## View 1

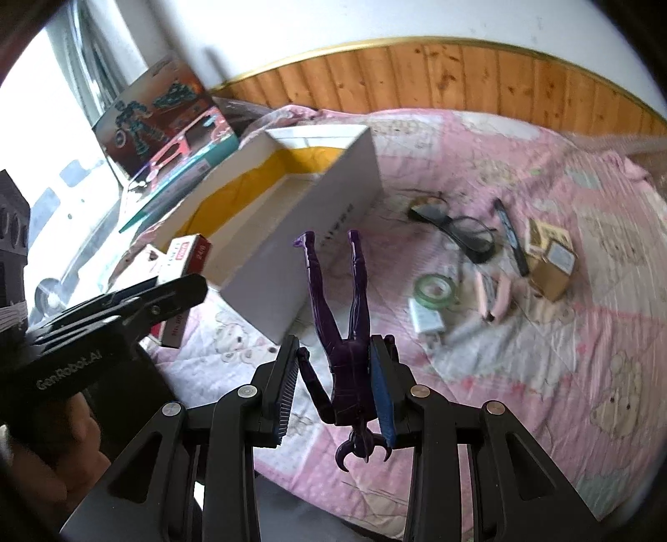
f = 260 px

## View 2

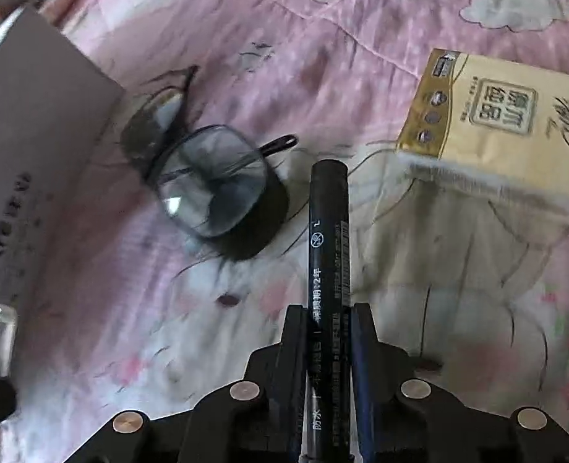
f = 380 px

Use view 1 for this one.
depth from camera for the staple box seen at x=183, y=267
Its depth is about 13.4 cm.
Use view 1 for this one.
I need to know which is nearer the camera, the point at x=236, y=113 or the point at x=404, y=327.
The point at x=404, y=327.
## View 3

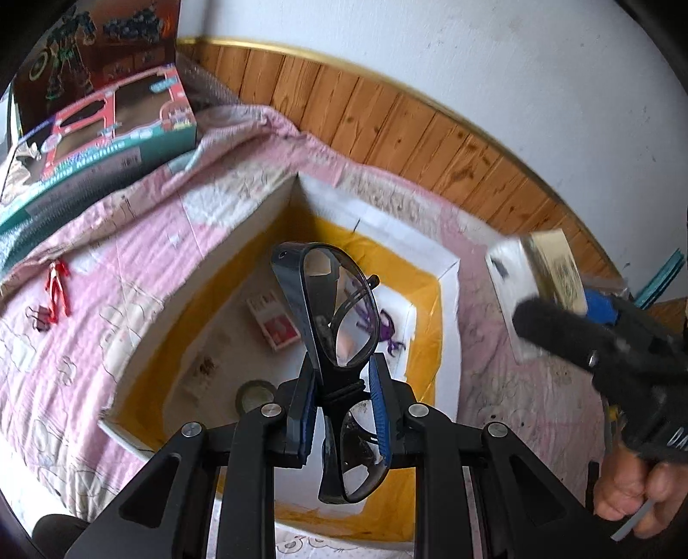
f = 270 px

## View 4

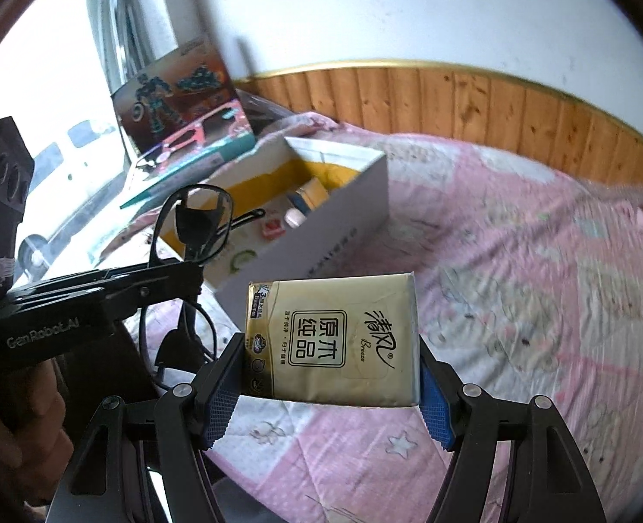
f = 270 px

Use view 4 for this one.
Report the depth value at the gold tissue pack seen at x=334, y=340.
Roughly 9.7 cm from the viewpoint.
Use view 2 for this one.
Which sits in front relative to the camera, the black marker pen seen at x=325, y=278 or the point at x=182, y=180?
The black marker pen seen at x=325, y=278 is nearer the lens.
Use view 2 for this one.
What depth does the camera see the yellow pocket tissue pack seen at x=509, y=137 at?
The yellow pocket tissue pack seen at x=509, y=137 sits about 11.0 cm away.
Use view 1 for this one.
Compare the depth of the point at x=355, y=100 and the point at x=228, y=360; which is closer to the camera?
The point at x=228, y=360 is nearer.
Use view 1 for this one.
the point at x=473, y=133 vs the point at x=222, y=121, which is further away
That would be the point at x=222, y=121.
